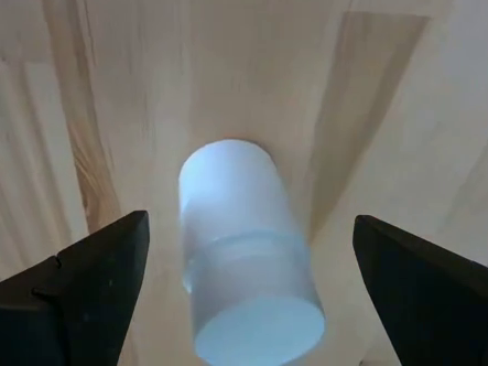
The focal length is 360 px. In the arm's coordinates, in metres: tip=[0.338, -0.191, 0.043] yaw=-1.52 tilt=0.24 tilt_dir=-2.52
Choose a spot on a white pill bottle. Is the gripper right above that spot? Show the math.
White pill bottle: pixel (245, 244)
Where the gripper would land: (257, 232)
Error right in the picture ≈ -0.005 m
Error up in the picture ≈ 0.001 m
Picture right, in the arm's axes = (cos(yaw), sin(yaw)) = (cos(-1.52), sin(-1.52)) = (0.051, -0.999)
Picture up, in the arm's axes = (-sin(yaw), cos(yaw)) = (0.999, 0.051)
Move = error right × picture right + error up × picture up = -0.005 × (0.051, -0.999) + 0.001 × (0.999, 0.051) = (0.001, 0.005) m
Target = tip + move = (0.338, -0.191) + (0.001, 0.005) = (0.339, -0.186) m
Distance to move = √(0.001² + 0.005²) = 0.005 m
Lined up (within 0.02 m)? 0.005 < 0.02, so yes
